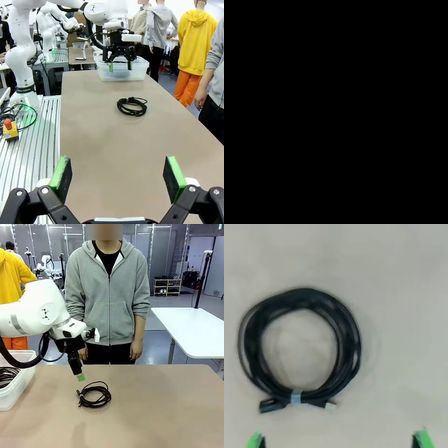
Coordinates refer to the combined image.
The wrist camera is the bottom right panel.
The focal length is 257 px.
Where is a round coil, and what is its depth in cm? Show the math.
Position in the image: (299, 347)
Edges: (294, 289), (304, 403)
Apparent span = √((304 - 294)² + (403 - 289)²) = 114 px
Real span ≈ 13.0 cm
Distance = focal length × real span / apparent span = 257 × 13.0 / 114 = 29.3 cm
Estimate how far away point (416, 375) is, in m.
0.30
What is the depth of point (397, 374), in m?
0.30
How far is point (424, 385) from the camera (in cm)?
30.6
